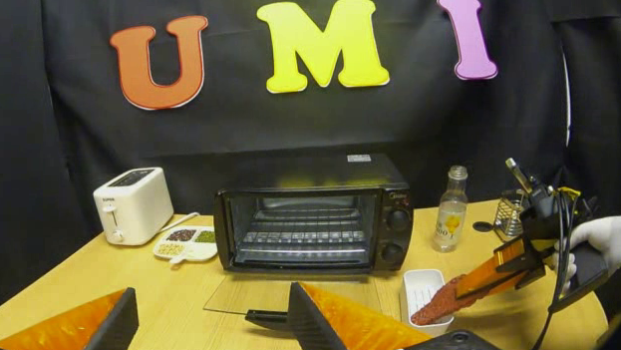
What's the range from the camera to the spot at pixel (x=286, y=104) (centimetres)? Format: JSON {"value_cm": 80.8}
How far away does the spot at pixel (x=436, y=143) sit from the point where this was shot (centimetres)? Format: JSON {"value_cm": 84.1}
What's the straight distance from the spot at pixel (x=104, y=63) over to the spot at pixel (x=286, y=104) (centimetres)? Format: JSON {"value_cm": 54.9}
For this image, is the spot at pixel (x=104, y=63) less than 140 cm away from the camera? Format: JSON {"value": true}
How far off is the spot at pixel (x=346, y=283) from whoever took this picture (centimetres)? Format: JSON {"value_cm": 52.2}
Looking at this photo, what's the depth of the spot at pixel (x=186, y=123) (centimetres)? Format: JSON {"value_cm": 80.1}
